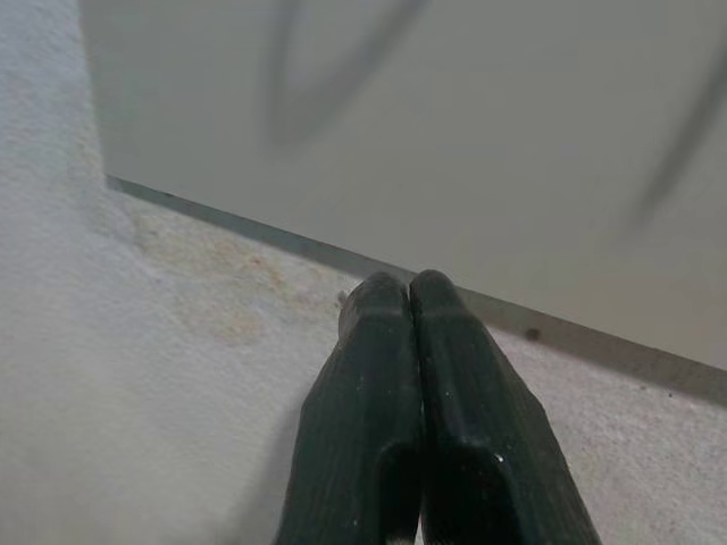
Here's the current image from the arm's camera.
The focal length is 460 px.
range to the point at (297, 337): 144 mm
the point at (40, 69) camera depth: 133 mm
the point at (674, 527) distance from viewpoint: 120 mm
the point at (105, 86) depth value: 127 mm
